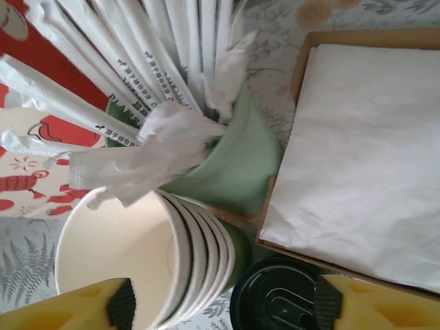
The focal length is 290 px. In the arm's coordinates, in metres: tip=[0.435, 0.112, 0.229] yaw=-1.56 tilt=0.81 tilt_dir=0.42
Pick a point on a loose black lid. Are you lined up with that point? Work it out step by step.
Loose black lid: pixel (279, 309)
Going straight down, the gripper lands at: (302, 273)
Error right in the image ≈ -0.027 m
Error up in the image ≈ -0.032 m
Image right, in the arm's axes = (cos(yaw), sin(yaw)) = (cos(-1.56), sin(-1.56)) = (0.011, -1.000)
Image up, in the arm's axes = (-sin(yaw), cos(yaw)) = (1.000, 0.011)
Move = error right × image right + error up × image up = -0.027 × (0.011, -1.000) + (-0.032) × (1.000, 0.011) = (-0.032, 0.027) m
Goal = tip + move = (0.435, 0.112) + (-0.032, 0.027) = (0.403, 0.139) m
Length of the move = √((-0.032)² + 0.027²) = 0.042 m
Lined up (within 0.02 m)? 0.042 ≥ 0.02, so no
